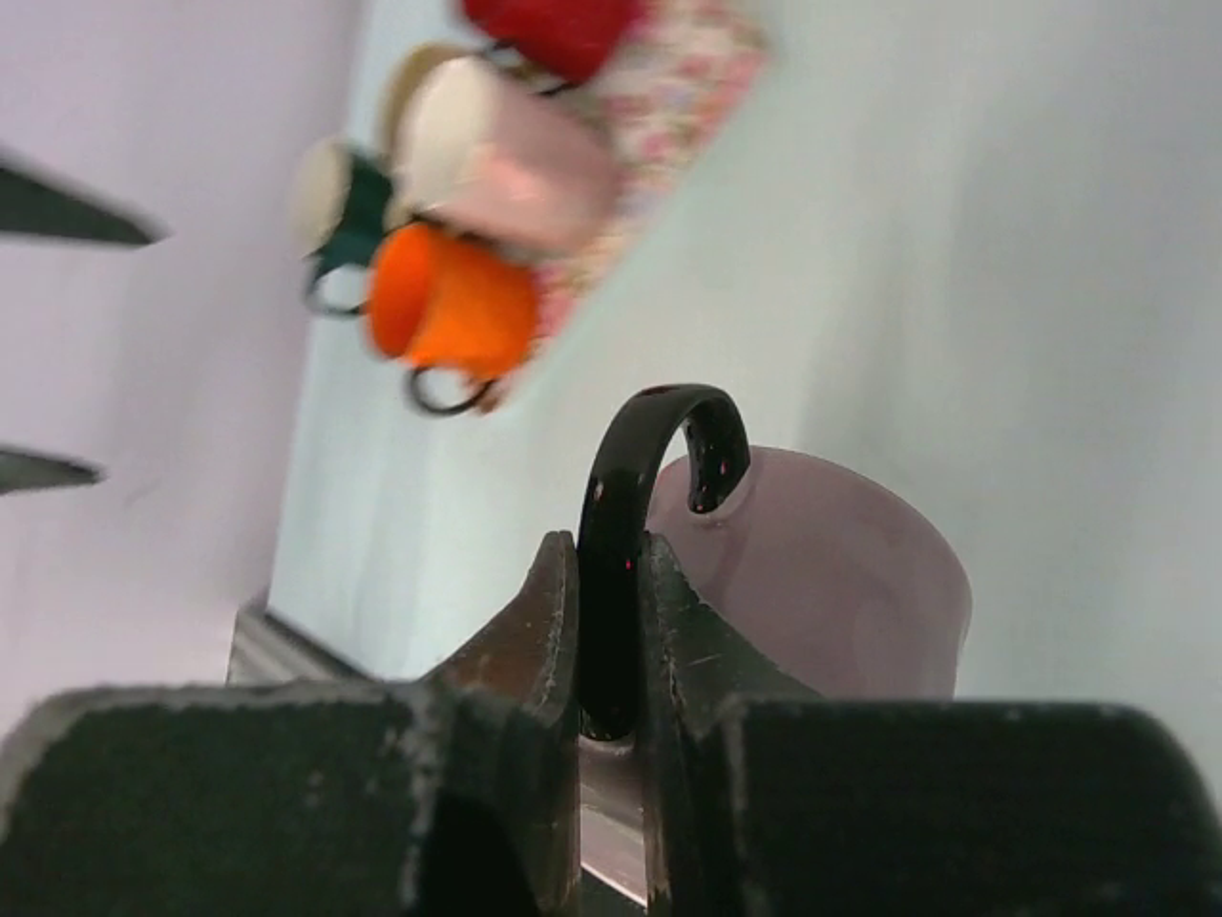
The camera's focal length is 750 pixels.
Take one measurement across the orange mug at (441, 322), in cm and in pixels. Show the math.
True span ≈ 11.4 cm
Edges: (370, 296), (527, 355)
Span in the image = √((527 - 370)² + (355 - 296)²) = 168 px
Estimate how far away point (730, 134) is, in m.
0.41
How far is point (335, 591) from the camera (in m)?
0.68
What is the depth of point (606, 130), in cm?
47.6
